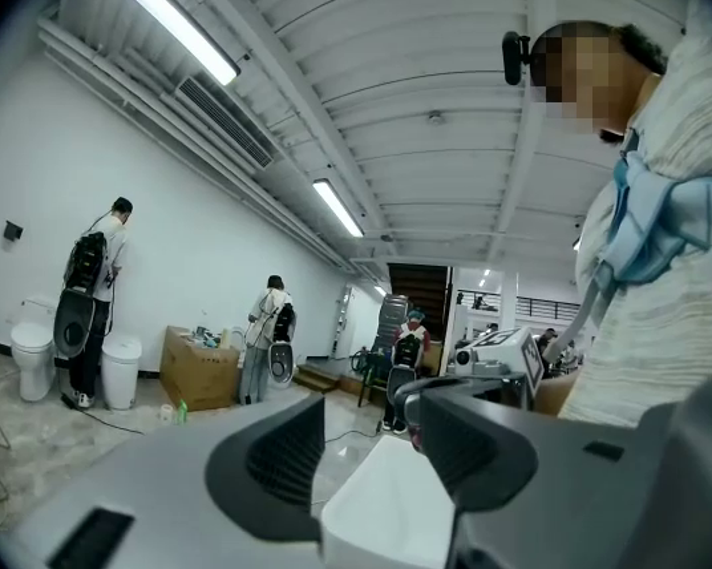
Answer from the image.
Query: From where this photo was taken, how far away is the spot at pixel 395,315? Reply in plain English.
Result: The distance from the camera to the spot at pixel 395,315 is 368 centimeters.
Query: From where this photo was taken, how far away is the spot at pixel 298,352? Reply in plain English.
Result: The distance from the camera to the spot at pixel 298,352 is 394 centimeters.
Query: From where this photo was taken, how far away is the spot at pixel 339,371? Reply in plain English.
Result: The distance from the camera to the spot at pixel 339,371 is 401 centimeters.
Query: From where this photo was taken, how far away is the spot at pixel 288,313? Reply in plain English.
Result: The distance from the camera to the spot at pixel 288,313 is 214 centimeters.
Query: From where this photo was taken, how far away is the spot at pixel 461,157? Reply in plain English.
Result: The distance from the camera to the spot at pixel 461,157 is 163 centimeters.
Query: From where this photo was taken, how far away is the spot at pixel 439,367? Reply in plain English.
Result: The distance from the camera to the spot at pixel 439,367 is 304 centimeters.
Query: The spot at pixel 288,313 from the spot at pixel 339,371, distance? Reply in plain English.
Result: From the spot at pixel 288,313 to the spot at pixel 339,371 it is 244 centimeters.
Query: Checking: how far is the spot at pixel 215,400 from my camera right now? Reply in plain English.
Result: The estimated depth of the spot at pixel 215,400 from the camera is 164 centimeters.
